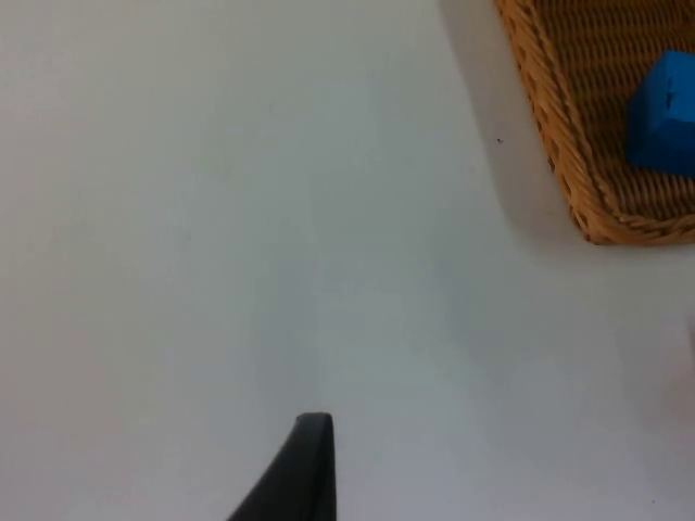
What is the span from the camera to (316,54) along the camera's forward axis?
0.461 meters

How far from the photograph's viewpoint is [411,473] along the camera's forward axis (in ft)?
1.175

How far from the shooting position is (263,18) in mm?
469

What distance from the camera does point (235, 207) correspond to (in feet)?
1.348

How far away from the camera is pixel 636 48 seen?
0.464 metres

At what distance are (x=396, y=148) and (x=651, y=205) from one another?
16.3 centimetres

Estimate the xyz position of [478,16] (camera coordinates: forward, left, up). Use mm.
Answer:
(485, -91, 185)

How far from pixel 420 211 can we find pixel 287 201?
84mm

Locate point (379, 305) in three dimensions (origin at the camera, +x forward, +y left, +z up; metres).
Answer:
(0.394, -0.016, -0.020)

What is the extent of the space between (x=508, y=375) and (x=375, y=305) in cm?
8.6

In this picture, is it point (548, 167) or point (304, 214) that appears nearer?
point (304, 214)

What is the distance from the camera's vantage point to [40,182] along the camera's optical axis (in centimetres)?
40.7

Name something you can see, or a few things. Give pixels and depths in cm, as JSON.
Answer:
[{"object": "blue cube", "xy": [661, 115], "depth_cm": 38.4}]

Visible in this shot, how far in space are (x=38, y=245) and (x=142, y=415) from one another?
120mm

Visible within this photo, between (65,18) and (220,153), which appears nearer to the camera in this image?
(220,153)

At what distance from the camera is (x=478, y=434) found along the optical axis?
0.369 m

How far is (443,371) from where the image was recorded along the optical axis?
14.99 inches

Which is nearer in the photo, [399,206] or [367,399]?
[367,399]
